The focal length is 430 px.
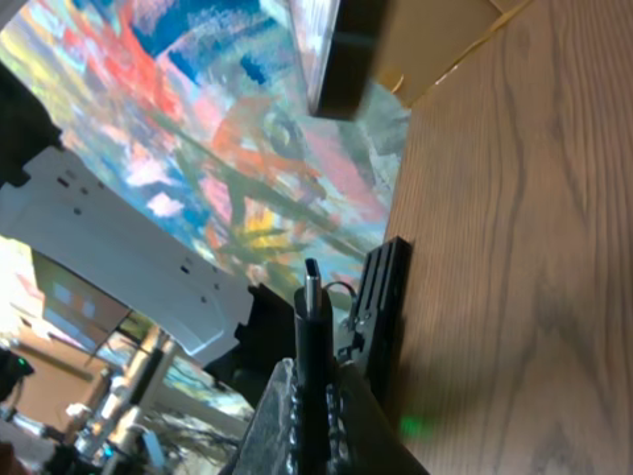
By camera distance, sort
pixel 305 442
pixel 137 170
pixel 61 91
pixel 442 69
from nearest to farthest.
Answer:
pixel 305 442 < pixel 442 69 < pixel 61 91 < pixel 137 170

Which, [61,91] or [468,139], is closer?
[468,139]

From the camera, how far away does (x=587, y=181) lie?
350mm

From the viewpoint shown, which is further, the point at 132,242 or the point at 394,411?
the point at 394,411

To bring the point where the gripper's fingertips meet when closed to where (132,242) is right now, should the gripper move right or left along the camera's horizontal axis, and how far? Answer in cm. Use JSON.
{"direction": "left", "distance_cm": 13.3}

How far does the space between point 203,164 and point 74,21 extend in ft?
1.378

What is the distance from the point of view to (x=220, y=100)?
0.948m

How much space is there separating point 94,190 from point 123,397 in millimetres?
1329

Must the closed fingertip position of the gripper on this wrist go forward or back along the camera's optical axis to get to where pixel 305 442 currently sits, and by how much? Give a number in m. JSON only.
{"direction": "back", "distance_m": 0.029}

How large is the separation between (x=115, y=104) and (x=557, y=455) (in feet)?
3.677

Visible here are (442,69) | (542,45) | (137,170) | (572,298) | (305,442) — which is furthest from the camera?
(137,170)

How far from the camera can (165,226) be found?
1.410 m

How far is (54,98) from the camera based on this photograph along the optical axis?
108.7 centimetres

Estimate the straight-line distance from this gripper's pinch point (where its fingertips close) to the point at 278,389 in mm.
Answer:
16

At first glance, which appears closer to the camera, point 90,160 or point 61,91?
point 61,91

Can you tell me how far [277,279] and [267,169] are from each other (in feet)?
1.629

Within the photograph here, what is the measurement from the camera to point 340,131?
3.003 ft

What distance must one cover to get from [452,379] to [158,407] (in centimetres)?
127.2

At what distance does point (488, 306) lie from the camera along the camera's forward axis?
0.369 metres

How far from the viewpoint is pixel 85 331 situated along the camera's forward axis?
206.1cm

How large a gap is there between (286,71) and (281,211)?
0.429 m

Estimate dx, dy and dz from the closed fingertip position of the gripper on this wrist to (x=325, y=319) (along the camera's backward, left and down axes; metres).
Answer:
(0.012, -0.005, -0.018)

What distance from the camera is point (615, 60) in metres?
0.399

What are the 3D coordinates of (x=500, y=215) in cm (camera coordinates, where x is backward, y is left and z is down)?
(-41.7, -17.7, -2.1)

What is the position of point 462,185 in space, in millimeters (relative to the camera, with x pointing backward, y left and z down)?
(-505, -170, -61)

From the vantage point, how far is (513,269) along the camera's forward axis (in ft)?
1.207

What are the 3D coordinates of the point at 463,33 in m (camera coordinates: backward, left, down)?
(-0.672, -0.229, -0.319)
